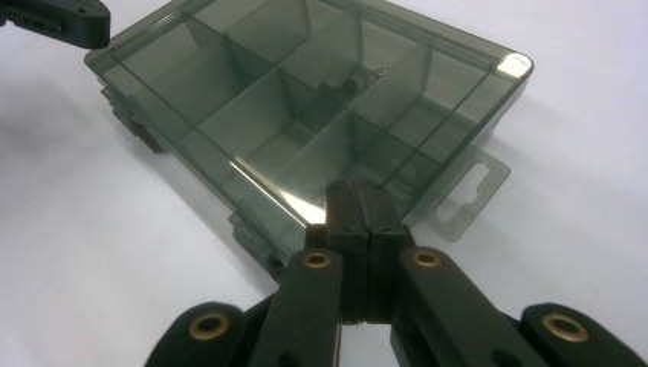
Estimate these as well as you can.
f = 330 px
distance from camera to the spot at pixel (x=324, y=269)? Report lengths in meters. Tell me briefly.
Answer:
The spot at pixel (x=324, y=269) has a depth from the camera of 0.068 m.
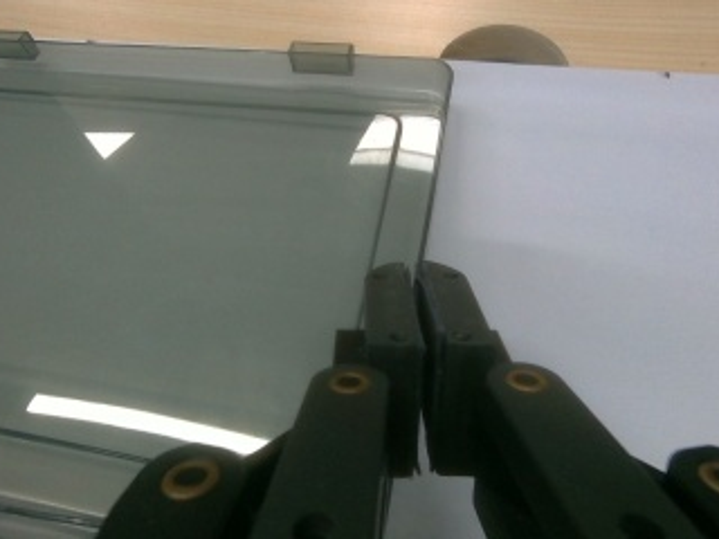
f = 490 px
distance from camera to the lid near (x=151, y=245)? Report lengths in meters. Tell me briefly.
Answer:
The lid near (x=151, y=245) has a depth from the camera of 0.149 m.
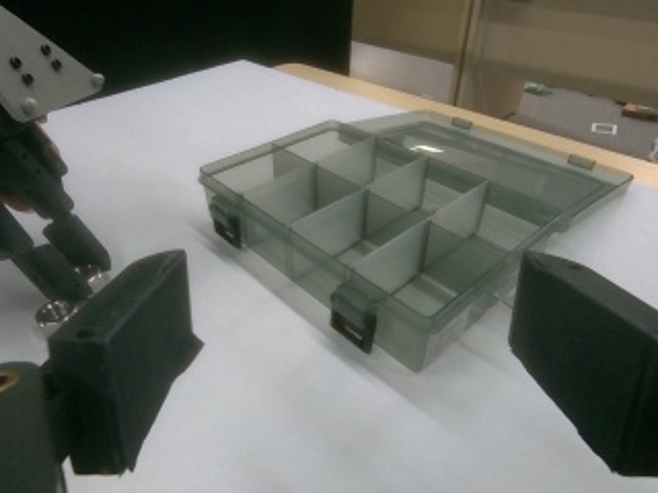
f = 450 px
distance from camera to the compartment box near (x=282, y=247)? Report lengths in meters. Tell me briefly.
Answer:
The compartment box near (x=282, y=247) has a depth from the camera of 0.259 m.
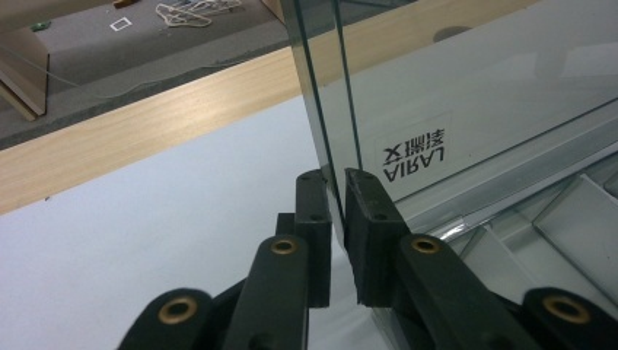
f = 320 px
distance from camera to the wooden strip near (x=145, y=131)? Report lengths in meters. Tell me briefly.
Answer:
The wooden strip near (x=145, y=131) has a depth from the camera of 0.255 m.
